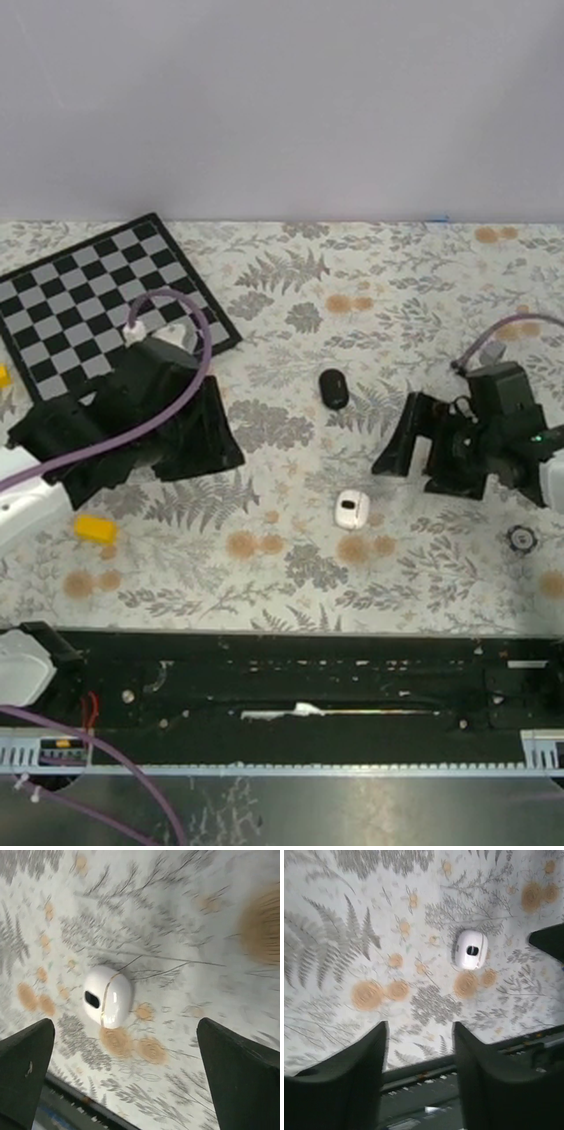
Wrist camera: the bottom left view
Question: Edge to edge, how wide is the charging case at (x=107, y=995)? A rough figure will do.
Answer: ~4 cm.

Question: What distance separates the charging case at (x=107, y=995) from the camera? A rough figure will do.
Answer: ~21 cm.

